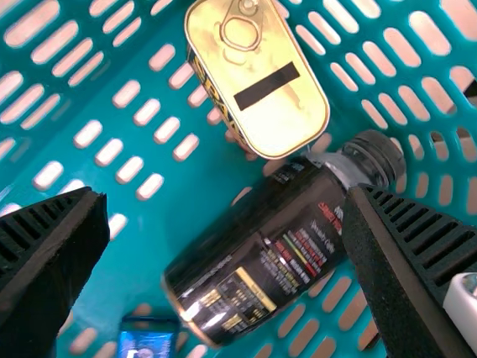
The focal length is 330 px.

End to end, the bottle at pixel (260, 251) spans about sixteen centimetres.
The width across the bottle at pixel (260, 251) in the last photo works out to seven centimetres.
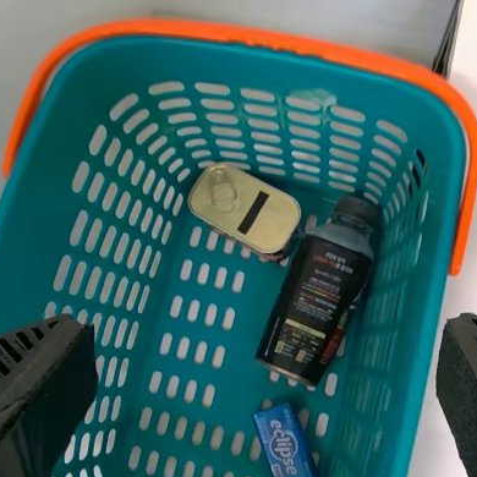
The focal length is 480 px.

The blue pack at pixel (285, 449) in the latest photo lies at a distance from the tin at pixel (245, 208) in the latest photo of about twenty-two centimetres.
